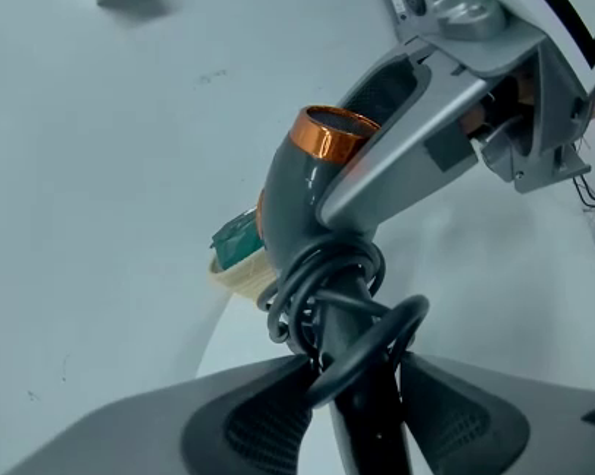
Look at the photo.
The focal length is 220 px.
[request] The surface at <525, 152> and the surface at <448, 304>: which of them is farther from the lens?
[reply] the surface at <448, 304>
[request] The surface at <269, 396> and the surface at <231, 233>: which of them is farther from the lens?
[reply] the surface at <231, 233>
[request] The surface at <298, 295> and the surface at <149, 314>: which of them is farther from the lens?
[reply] the surface at <149, 314>
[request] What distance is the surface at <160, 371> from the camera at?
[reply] 0.325 m
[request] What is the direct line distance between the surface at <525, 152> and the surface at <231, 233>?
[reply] 0.333 m
